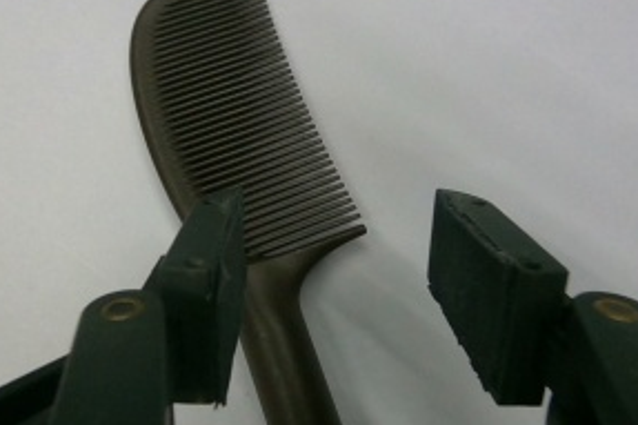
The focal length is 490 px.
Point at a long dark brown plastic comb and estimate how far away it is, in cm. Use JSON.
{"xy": [230, 134], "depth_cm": 15.4}
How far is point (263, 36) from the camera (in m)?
0.162
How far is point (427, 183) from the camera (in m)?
0.149
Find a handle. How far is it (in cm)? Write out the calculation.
Location: (303, 419)
Endpoints: (252, 375), (317, 360)
Span in pixels = √((317 - 252)² + (375 - 360)²) = 67 px
Real span ≈ 1.8 cm
Distance from the camera = focal length × real span / span in pixels = 490 × 1.8 / 67 = 13.2 cm
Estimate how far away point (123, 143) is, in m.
0.158
